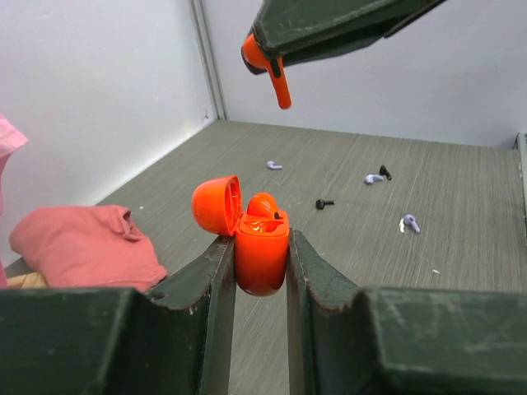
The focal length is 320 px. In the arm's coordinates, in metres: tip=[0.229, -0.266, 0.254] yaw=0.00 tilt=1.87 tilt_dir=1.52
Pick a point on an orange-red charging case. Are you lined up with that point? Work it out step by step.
Orange-red charging case: at (258, 228)
Spot straight below the gripper: (258, 235)
Gap right in the image ≈ 0.003 m
Gap up in the image ≈ -0.019 m, after correcting for the viewing angle (in raw pixels, the point is above the landing spot)
Image right, in the arm's axes = (cos(yaw), sin(yaw)) = (cos(0.00), sin(0.00)) = (1.000, 0.000)
Image up, in the arm's axes = (-sin(yaw), cos(yaw)) = (0.000, 1.000)
Move = gap right × image right + gap up × image up = 0.003 × (1.000, 0.000) + (-0.019) × (0.000, 1.000) = (0.003, -0.019) m
New position = tip + move = (0.229, -0.266) + (0.003, -0.019) = (0.232, -0.285) m
Length of the move = √(0.003² + (-0.019)²) = 0.019 m
Lined up (within 0.02 m)? 0.019 < 0.02, so yes
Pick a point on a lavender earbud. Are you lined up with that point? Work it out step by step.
Lavender earbud: at (408, 220)
Spot straight below the gripper: (258, 235)
Gap right in the image ≈ 0.180 m
Gap up in the image ≈ 0.261 m
Image right, in the arm's axes = (cos(yaw), sin(yaw)) = (cos(0.00), sin(0.00)) = (1.000, 0.000)
Image up, in the arm's axes = (-sin(yaw), cos(yaw)) = (0.000, 1.000)
Move = gap right × image right + gap up × image up = 0.180 × (1.000, 0.000) + 0.261 × (0.000, 1.000) = (0.180, 0.261) m
New position = tip + move = (0.229, -0.266) + (0.180, 0.261) = (0.409, -0.005) m
Length of the move = √(0.180² + 0.261²) = 0.317 m
Lined up (within 0.02 m)? 0.317 ≥ 0.02, so no
